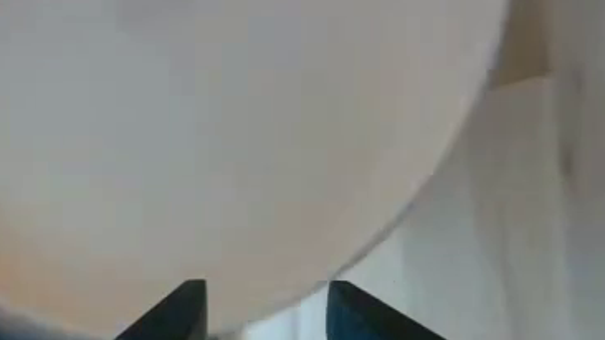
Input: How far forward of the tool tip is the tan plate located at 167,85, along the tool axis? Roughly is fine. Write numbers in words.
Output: fifty-five millimetres
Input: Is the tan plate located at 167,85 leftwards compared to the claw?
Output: yes
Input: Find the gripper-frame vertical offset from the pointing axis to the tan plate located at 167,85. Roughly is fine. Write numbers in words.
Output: thirty-eight millimetres up
